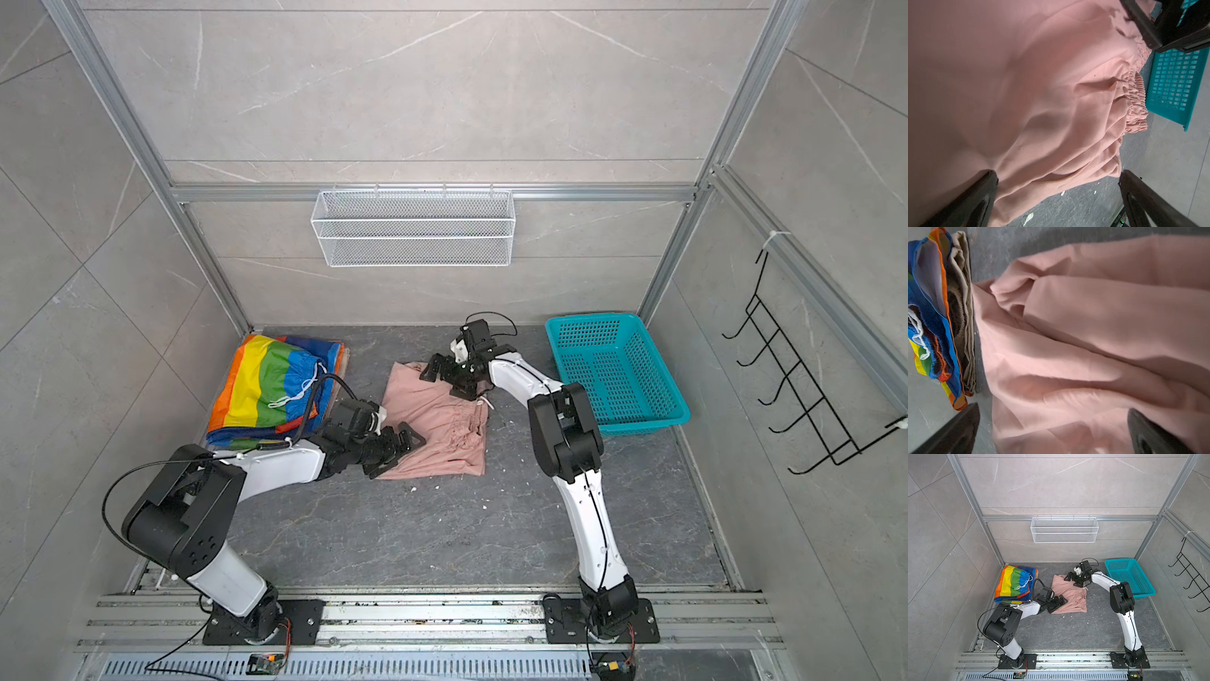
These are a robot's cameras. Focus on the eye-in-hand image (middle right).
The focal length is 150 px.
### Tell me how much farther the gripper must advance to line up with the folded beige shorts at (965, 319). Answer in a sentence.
In the pointing direction, the distance still to close between the jaws and the folded beige shorts at (965, 319) is 20.9 cm.

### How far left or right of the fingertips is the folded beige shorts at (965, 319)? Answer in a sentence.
Measured sideways from the fingers, the position of the folded beige shorts at (965, 319) is 17.0 cm to the left.

